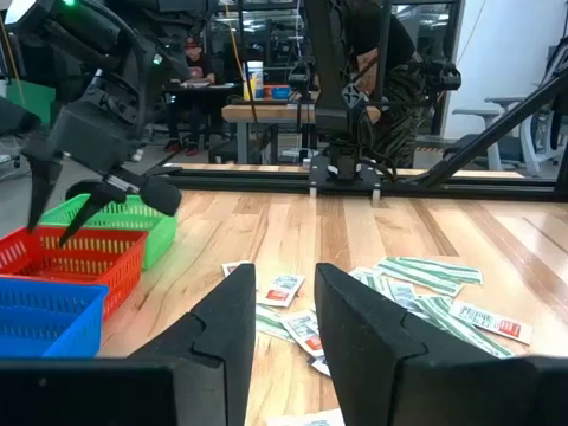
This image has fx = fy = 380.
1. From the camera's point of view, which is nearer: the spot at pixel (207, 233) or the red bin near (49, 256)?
The red bin near (49, 256) is closer to the camera.
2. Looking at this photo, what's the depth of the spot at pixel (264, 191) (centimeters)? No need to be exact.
Estimated at 71cm.
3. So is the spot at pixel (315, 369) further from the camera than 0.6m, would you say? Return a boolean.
False
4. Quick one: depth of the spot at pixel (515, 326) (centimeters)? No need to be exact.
36cm.
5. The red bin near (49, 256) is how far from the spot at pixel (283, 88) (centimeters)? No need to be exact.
It's about 174cm.
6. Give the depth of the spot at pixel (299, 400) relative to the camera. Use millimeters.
Depth: 272mm.
